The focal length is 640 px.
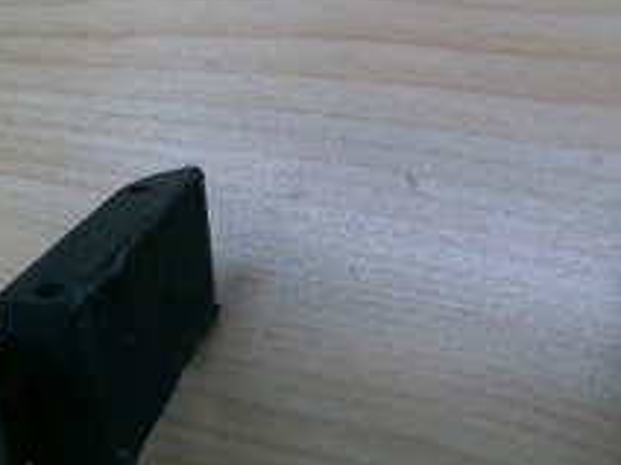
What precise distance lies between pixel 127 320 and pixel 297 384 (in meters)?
0.035

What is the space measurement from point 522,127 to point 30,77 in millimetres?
94

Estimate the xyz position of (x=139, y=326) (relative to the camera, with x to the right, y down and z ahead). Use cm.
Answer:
(-1.8, 1.0, 7.4)

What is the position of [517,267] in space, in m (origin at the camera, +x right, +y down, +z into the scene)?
(0.034, 0.006, 0.101)

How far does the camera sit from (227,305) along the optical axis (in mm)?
106

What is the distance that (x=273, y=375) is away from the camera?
0.328ft

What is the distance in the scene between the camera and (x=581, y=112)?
11.1cm

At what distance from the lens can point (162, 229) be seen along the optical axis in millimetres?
79

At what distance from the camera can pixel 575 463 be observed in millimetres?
89

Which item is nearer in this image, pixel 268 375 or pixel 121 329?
pixel 121 329

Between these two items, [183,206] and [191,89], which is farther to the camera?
[191,89]

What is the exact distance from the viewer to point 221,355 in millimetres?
102

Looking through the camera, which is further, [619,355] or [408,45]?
[408,45]

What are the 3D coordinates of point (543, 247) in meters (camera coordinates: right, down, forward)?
(0.039, 0.003, 0.102)

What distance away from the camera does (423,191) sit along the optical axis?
10.9 centimetres

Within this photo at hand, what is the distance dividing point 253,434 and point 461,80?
0.234 feet

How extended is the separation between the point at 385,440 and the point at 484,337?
0.021 m

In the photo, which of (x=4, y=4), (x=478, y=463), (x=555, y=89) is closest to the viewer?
(x=478, y=463)

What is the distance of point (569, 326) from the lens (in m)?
0.096

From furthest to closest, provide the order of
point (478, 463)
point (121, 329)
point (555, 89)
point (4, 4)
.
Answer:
point (4, 4) > point (555, 89) > point (478, 463) > point (121, 329)

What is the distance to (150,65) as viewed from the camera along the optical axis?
0.416ft

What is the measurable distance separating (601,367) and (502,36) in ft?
0.215

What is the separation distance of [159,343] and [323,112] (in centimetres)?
5.6
